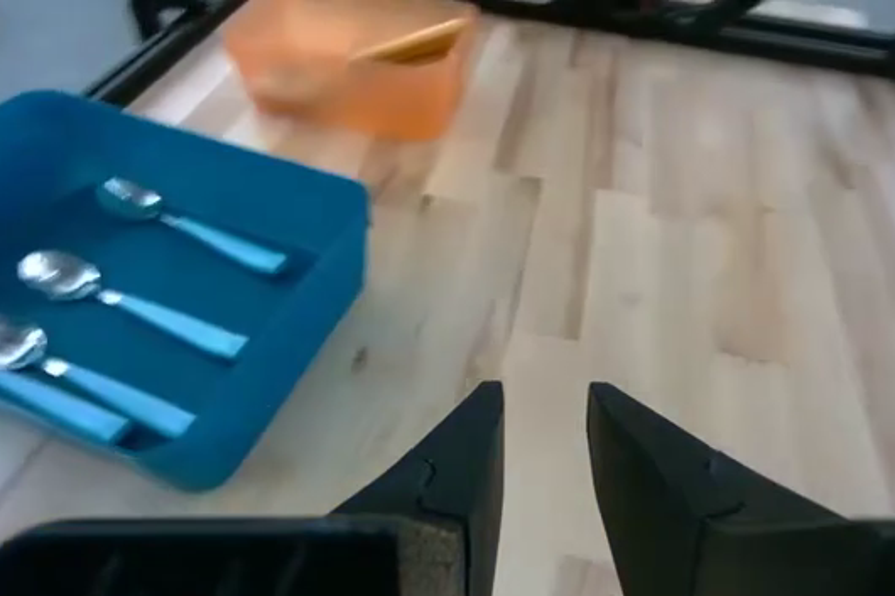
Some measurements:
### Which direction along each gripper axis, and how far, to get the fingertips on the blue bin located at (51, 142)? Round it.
31 cm left, 4 cm up, 29 cm forward

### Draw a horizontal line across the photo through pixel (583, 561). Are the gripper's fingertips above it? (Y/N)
Y

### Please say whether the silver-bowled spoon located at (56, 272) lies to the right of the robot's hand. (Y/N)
N

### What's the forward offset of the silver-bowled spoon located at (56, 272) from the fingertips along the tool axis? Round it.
22 cm

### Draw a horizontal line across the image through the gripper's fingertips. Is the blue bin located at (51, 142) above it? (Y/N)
Y

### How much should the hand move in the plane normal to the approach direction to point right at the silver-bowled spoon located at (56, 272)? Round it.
28 cm left, 4 cm down

